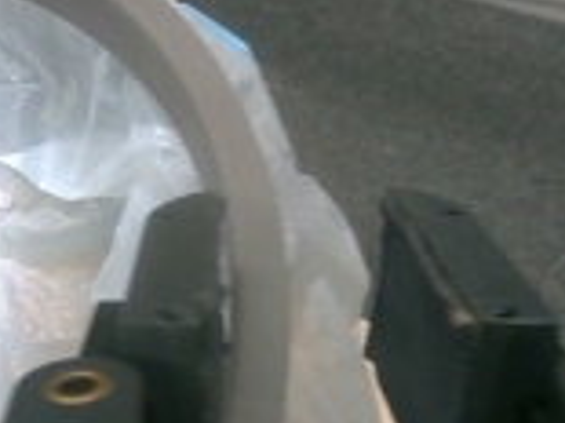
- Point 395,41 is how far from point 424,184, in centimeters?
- 32.9 centimeters
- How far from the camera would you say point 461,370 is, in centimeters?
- 7.5 centimeters
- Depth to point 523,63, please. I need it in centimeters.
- 140.5 centimeters
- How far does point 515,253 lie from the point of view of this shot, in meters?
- 1.172 meters
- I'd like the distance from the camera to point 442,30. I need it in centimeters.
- 145.9 centimeters
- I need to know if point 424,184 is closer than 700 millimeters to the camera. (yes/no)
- No
